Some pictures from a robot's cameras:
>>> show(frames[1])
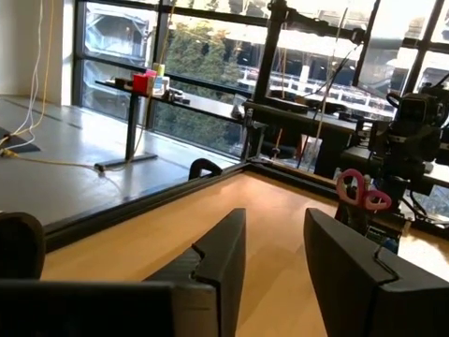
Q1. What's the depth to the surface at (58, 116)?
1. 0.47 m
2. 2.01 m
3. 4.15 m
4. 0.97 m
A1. 3

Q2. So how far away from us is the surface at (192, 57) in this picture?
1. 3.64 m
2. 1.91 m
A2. 1

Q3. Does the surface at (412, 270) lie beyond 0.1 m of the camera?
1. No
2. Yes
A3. 1

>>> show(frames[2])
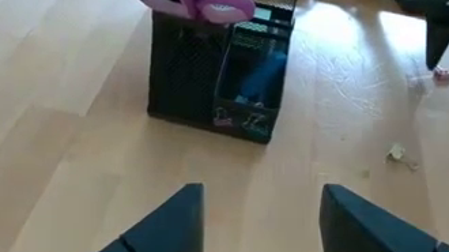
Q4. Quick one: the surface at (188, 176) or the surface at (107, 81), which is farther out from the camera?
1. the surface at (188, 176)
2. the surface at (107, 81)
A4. 2

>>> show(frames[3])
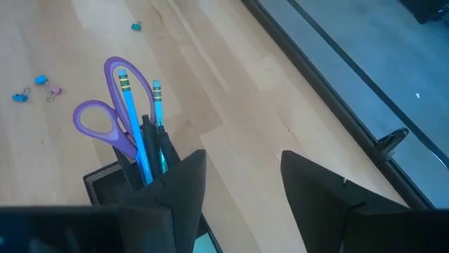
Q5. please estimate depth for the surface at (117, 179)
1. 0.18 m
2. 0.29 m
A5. 2

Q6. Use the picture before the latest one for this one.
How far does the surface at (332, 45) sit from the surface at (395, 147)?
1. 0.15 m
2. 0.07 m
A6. 1

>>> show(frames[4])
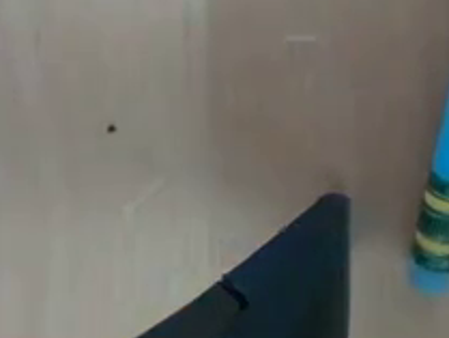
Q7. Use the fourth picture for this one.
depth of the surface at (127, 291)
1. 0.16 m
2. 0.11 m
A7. 2

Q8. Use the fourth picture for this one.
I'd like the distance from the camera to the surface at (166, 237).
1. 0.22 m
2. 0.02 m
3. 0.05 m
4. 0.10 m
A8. 4

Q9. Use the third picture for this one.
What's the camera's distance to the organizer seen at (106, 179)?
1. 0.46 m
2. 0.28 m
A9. 2

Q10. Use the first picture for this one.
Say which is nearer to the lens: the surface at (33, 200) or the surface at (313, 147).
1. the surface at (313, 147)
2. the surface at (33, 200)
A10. 1

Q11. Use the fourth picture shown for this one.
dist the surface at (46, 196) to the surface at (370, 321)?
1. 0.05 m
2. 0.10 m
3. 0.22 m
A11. 1

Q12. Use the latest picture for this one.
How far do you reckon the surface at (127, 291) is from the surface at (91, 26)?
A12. 0.04 m

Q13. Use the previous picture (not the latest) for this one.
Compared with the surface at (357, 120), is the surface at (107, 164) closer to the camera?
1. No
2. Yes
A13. 2

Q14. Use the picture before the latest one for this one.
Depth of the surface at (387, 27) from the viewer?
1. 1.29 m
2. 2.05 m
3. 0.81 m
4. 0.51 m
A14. 2

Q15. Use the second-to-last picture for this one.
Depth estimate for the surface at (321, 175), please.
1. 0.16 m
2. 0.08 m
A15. 2

